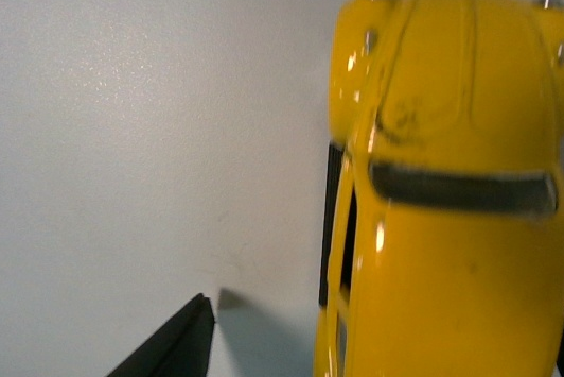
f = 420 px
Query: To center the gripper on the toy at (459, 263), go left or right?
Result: Right.
